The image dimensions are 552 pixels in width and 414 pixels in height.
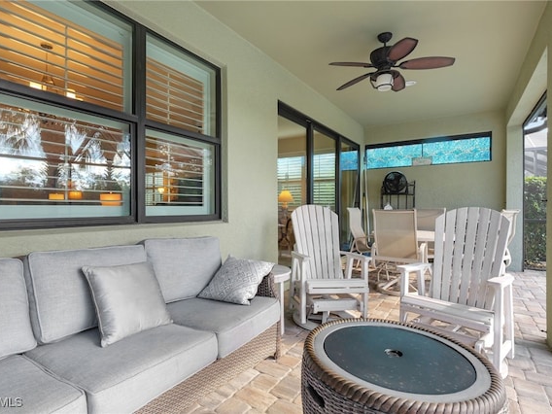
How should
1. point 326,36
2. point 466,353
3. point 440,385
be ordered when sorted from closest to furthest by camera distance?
point 440,385 < point 466,353 < point 326,36

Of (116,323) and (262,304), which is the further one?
(262,304)

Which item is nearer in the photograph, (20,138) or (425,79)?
(20,138)

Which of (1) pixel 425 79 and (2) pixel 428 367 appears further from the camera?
(1) pixel 425 79

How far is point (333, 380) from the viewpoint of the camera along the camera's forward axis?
114 centimetres

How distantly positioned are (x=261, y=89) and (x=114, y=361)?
3.16m

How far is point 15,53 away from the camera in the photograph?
175 centimetres

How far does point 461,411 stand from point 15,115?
2.51 m

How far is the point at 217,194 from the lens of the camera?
10.3 ft

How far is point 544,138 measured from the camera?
4.74 meters

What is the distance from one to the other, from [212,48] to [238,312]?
244 cm

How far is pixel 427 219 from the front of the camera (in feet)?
16.9

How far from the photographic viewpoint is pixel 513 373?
2.19 m

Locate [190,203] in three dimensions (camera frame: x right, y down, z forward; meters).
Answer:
(-0.81, -0.03, 2.92)

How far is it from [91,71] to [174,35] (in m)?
0.79

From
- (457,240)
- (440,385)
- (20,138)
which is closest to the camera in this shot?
(440,385)

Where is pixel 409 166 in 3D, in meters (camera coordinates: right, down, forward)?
(2.89, -0.87, 6.83)

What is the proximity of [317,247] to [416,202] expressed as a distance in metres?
4.39

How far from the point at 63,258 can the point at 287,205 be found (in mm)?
3126

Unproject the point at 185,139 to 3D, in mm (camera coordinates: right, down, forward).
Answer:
(-842, -624, 2846)

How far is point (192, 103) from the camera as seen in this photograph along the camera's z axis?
2.98m

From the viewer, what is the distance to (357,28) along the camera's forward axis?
125 inches

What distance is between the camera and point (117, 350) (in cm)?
140
